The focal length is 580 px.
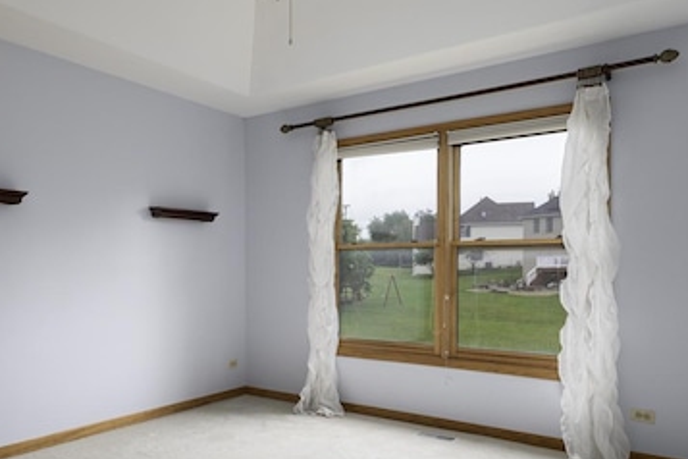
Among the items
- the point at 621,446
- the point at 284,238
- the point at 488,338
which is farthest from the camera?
the point at 284,238

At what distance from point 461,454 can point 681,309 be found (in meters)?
1.66

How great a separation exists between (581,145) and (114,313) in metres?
3.62

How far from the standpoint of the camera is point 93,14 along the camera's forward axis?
145 inches

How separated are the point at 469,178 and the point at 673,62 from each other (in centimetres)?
147

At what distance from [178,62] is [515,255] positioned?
2.89 m

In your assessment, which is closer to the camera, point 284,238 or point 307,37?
point 307,37

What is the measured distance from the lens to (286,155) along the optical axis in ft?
18.4

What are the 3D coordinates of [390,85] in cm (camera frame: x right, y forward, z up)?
(36, 500, 117)

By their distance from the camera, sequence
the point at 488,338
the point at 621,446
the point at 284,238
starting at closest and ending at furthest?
1. the point at 621,446
2. the point at 488,338
3. the point at 284,238

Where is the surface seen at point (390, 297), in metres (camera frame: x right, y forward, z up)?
(0.38, 5.09, -0.61)

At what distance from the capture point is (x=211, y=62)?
4.59 m

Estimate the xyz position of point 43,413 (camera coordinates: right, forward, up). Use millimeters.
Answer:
(-2167, 3895, -1325)

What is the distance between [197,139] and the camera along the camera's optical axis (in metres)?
5.34

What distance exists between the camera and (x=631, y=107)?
408 centimetres

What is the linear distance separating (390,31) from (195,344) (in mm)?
3105

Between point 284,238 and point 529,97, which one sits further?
point 284,238

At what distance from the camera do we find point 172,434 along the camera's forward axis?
425 cm

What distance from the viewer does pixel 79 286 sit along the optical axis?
4.23 metres

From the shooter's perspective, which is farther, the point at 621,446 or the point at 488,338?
the point at 488,338

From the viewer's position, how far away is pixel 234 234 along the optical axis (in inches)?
224

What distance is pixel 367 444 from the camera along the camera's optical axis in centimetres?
417

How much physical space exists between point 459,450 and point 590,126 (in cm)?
235
